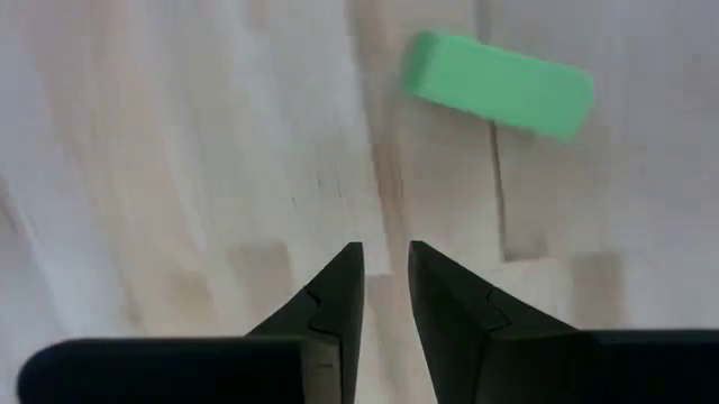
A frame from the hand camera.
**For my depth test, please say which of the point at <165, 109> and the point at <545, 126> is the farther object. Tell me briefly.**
I'd go with the point at <165, 109>.

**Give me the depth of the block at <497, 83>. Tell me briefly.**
The depth is 4.3 inches.

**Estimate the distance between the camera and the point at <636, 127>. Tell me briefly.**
Maybe 4.6 inches.

